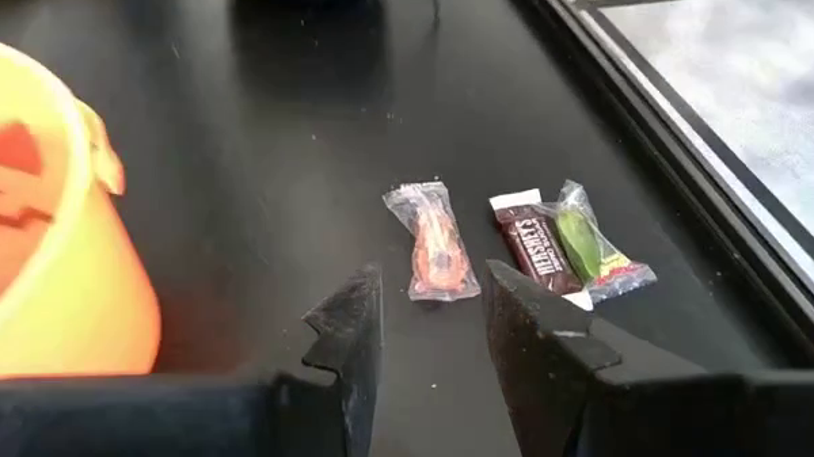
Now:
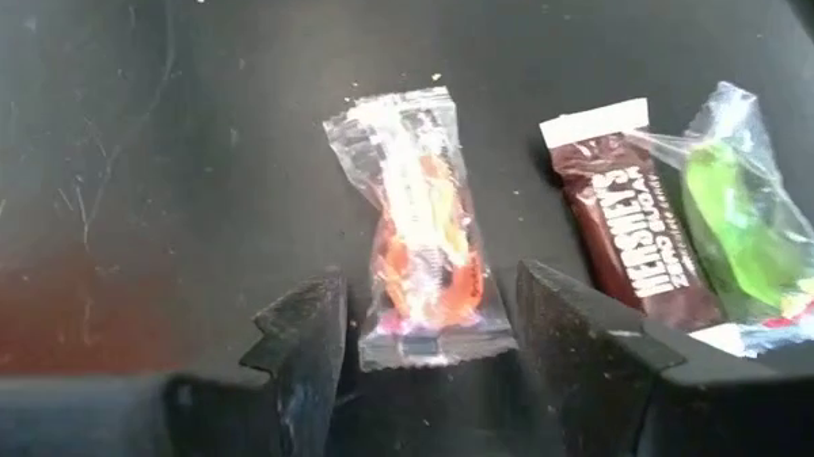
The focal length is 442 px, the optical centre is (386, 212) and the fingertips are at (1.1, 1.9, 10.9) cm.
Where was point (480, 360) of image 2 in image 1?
[467, 298]
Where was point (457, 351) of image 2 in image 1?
[455, 295]
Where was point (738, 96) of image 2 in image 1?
[575, 186]
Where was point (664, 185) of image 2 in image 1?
[548, 226]
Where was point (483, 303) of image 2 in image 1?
[466, 277]
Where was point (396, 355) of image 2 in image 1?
[426, 296]
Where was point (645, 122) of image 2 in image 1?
[539, 200]
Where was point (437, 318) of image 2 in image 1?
[444, 283]
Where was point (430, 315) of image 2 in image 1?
[441, 282]
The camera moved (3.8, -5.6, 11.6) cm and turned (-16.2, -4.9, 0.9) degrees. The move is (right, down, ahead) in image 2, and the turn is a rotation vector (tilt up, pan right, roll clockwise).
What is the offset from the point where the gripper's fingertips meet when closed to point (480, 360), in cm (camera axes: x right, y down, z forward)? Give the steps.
Same point in image 1: (467, 298)
Lens distortion: small
Without the rotation = (467, 298) rotated by (16.2, 4.9, -0.9) degrees = (506, 171)
Parallax in y = 171 - 360 = -189 px
Pixels from centre = 171 - 212 = -41 px
Depth = (focal length * move down - pixels from centre * move ahead) / parallax = (442 * (-5.6) - (-41) * 11.6) / (-189) = (-2475.2 - (-475.6)) / (-189) = -1999.6 / (-189) = 10.6 cm
Right of the camera = (x - centre x) * depth / focal length = (480 - 386) * 10.6 / 442 = 2.3 cm
Down from the camera = (y - centre y) * depth / focal length = (360 - 212) * 10.6 / 442 = 3.5 cm
Offset = (right, down, depth) - fingertips = (2.3, 3.5, 10.6) - (1.1, 1.9, 10.9) = (1.2, 1.6, -0.3) cm
Is that point where the fingertips would close? maybe
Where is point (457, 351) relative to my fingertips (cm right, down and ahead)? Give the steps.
Same point in image 1: (455, 295)
Lens distortion: small
Without the rotation = (455, 295) rotated by (16.2, 4.9, -0.9) degrees = (494, 168)
Parallax in y = 168 - 351 = -183 px
Pixels from centre = 168 - 212 = -44 px
Depth = (focal length * move down - pixels from centre * move ahead) / parallax = (442 * (-5.6) - (-44) * 11.6) / (-183) = (-2475.2 - (-510.4)) / (-183) = -1964.8 / (-183) = 10.7 cm
Right of the camera = (x - centre x) * depth / focal length = (457 - 386) * 10.7 / 442 = 1.7 cm
Down from the camera = (y - centre y) * depth / focal length = (351 - 212) * 10.7 / 442 = 3.4 cm
Offset = (right, down, depth) - fingertips = (1.7, 3.4, 10.7) - (1.1, 1.9, 10.9) = (0.6, 1.5, -0.2) cm
Is that point where the fingertips would close? maybe
